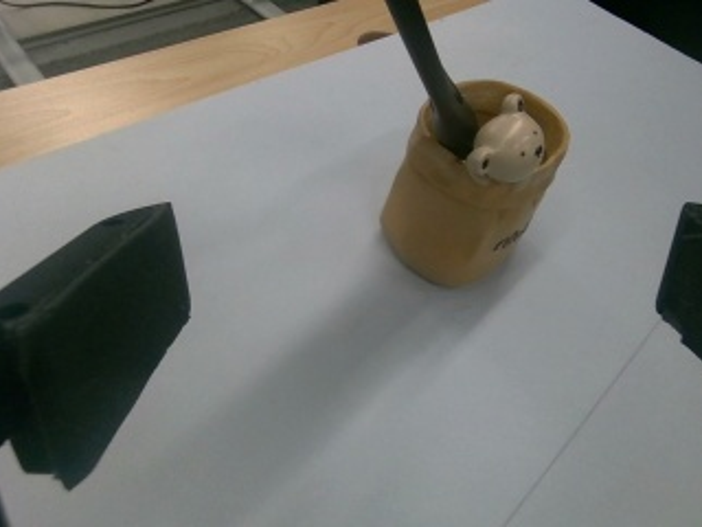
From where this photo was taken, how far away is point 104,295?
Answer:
I'd estimate 6.8 centimeters.
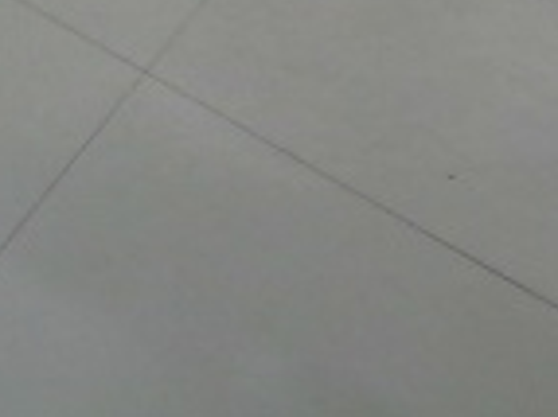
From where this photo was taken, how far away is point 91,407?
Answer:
I'd estimate 17.3 centimeters.
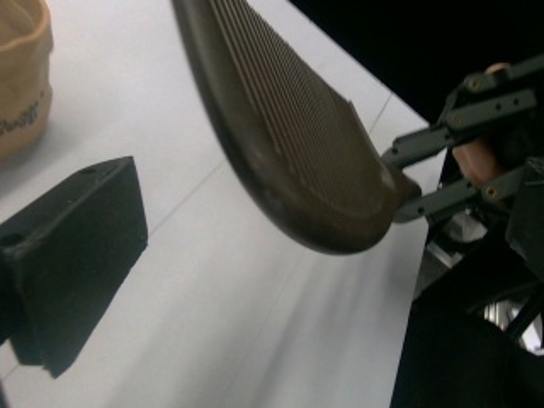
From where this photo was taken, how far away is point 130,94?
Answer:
I'd estimate 28.2 centimeters.
